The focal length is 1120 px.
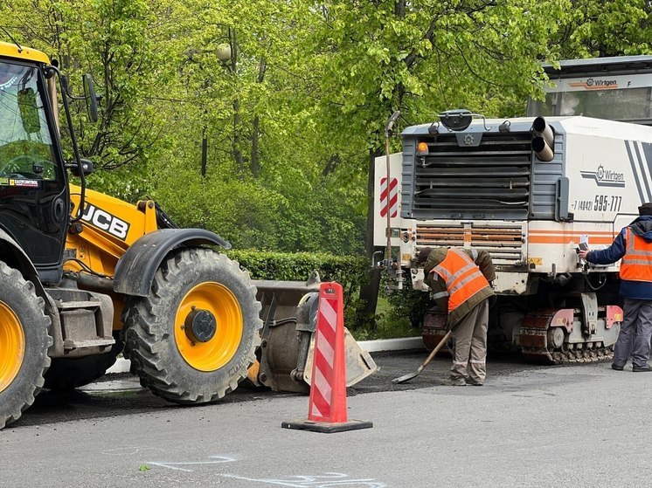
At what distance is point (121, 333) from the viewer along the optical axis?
9.60m

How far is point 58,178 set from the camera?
9172 millimetres

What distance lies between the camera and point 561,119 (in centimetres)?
1351

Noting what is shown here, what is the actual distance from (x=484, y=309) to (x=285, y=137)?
17.8 metres

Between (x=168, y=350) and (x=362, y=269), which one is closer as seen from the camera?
(x=168, y=350)

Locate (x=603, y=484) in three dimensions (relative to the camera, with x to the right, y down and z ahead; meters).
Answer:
(1.66, 1.44, 6.68)

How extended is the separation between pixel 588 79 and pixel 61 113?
7620mm

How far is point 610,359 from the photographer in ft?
48.3

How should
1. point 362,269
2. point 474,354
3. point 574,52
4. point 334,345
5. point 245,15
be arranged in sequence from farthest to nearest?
point 245,15 → point 574,52 → point 362,269 → point 474,354 → point 334,345

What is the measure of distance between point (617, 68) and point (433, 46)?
273 cm

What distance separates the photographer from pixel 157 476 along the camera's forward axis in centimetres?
680

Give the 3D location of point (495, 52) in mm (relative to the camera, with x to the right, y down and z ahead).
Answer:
(2618, -2963, 17297)

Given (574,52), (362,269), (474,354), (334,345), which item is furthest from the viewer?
(574,52)

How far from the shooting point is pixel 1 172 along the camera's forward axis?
28.6 ft

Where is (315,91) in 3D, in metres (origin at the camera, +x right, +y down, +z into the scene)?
(-0.20, -2.74, 20.03)

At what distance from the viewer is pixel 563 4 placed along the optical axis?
17.0 m

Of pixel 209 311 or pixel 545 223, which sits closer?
pixel 209 311

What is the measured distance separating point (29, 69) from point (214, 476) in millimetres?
3938

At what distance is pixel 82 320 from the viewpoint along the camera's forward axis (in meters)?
9.07

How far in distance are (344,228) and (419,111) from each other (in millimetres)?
14706

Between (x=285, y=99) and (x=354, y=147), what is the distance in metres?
1.49

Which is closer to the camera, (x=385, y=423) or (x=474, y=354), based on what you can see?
(x=385, y=423)

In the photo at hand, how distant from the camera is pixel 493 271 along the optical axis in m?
12.4
